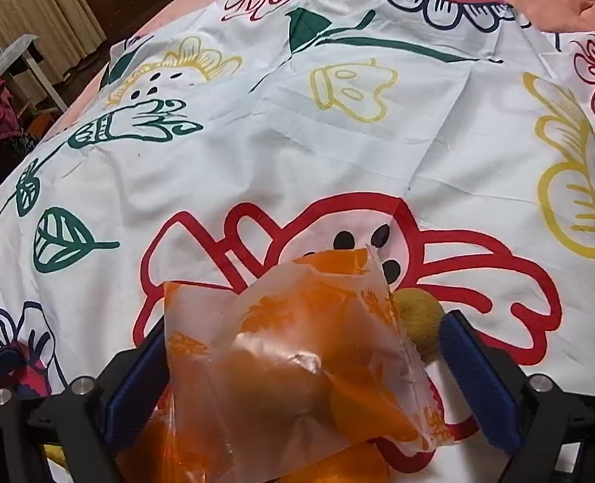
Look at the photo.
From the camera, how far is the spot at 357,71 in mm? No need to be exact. 200 mm
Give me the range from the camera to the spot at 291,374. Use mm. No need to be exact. 75 mm
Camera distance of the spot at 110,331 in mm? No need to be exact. 147 mm
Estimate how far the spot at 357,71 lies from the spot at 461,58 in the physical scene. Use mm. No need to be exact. 133 mm
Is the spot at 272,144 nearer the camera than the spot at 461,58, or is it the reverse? the spot at 272,144
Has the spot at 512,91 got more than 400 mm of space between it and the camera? no
